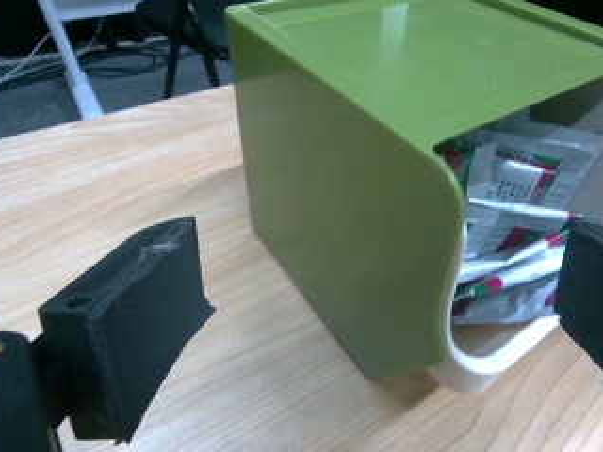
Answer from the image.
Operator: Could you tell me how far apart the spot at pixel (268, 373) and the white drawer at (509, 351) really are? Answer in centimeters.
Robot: 10.9cm.
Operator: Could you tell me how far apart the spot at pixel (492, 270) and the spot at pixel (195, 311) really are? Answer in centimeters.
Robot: 10.6cm.
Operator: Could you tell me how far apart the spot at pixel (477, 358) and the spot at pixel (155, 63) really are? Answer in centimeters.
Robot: 194.2cm.
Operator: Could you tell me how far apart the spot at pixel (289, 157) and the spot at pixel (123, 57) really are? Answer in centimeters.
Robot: 195.0cm.
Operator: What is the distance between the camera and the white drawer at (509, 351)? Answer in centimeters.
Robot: 13.1cm.
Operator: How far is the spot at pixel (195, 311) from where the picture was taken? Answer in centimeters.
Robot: 9.3cm.
